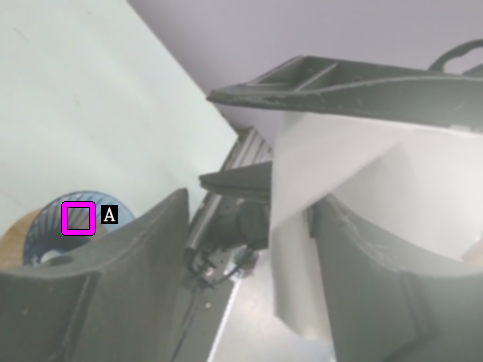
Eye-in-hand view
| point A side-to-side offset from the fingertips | 6.1 inches to the left. |
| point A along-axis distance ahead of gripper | 2.7 inches. |
